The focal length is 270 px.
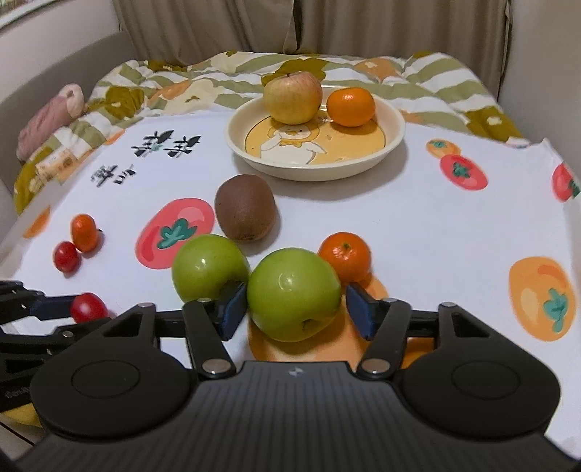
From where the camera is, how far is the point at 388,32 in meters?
0.997

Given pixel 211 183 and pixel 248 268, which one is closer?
pixel 248 268

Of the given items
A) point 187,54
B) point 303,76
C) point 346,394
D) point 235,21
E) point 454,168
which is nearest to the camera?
point 346,394

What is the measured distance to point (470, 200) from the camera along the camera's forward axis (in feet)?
0.738

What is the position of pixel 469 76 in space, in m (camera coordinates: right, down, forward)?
(0.646, -0.540, 0.734)

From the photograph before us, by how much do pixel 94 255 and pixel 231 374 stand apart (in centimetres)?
25.2

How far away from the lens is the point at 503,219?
0.671ft

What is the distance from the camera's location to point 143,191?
279mm

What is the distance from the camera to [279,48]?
3.581 ft

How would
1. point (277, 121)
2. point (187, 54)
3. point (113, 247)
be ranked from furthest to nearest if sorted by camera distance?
point (187, 54), point (277, 121), point (113, 247)

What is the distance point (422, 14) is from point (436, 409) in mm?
1421

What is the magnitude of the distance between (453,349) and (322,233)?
162 mm

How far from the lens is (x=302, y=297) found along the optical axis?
0.389 feet

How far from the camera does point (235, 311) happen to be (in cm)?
11.0

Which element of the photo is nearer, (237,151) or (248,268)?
(248,268)

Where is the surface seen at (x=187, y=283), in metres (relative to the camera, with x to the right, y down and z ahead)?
(-0.062, 0.035, 0.148)

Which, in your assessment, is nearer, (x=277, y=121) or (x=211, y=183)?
(x=211, y=183)

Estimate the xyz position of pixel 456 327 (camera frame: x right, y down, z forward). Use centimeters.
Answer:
(5.7, 3.7, 7.7)

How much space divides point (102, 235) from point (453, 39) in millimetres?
1488

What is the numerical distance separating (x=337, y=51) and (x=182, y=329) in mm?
1396

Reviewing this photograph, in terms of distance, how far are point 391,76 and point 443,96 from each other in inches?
8.90

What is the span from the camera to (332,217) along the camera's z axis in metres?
0.227

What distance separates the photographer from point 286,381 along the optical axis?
52 millimetres
